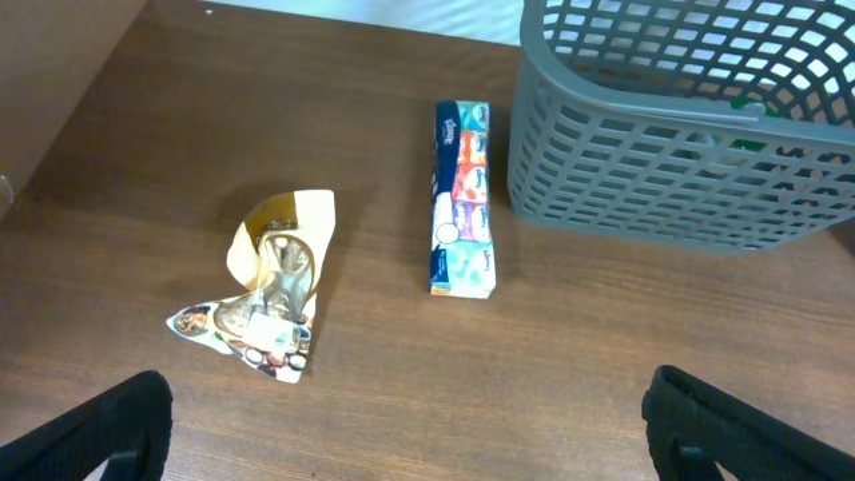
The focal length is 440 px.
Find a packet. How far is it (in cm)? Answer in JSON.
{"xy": [254, 326], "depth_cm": 45.9}
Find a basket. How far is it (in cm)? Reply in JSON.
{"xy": [648, 162], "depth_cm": 41.6}
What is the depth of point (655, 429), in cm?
9.7
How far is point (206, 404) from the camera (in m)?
0.46
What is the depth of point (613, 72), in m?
0.65
